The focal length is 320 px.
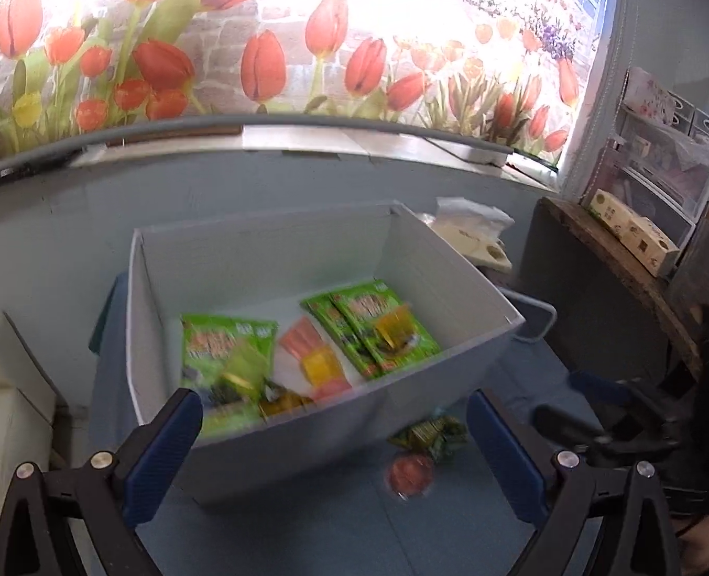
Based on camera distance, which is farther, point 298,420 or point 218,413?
point 218,413

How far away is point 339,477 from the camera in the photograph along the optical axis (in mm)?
233

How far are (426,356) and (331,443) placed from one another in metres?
0.150

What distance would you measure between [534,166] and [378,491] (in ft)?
2.629

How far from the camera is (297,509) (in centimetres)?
20.5

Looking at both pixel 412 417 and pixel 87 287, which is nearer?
pixel 412 417

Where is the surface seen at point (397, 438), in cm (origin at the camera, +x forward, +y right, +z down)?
(26.5, 4.0, 13.5)

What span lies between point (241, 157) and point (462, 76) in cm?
39.1

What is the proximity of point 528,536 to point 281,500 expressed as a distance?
235 mm

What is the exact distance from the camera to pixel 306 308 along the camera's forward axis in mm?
363

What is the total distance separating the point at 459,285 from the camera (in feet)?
1.023

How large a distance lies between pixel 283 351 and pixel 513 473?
27.0 cm

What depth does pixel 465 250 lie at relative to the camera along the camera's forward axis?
412 millimetres

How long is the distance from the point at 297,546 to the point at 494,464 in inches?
7.48

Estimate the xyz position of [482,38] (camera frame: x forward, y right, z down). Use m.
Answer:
(0.395, 0.224, -0.426)

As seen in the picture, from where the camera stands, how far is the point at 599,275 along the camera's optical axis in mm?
1070

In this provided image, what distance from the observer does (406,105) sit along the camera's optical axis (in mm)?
452

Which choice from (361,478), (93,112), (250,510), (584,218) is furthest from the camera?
(584,218)

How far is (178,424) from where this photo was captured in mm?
83

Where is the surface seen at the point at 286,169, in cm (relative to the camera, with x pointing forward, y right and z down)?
(45.5, -10.0, -17.9)

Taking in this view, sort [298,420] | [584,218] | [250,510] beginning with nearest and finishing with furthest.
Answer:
1. [298,420]
2. [250,510]
3. [584,218]

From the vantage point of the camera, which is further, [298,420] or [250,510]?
[250,510]

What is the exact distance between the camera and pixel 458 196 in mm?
596
